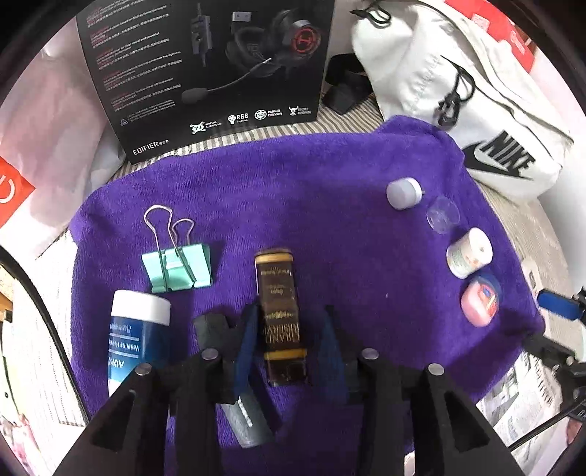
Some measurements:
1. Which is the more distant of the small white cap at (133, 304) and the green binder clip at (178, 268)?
The green binder clip
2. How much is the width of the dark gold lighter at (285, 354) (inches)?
About 0.7 inches
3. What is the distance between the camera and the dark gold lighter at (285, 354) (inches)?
About 4.3 inches
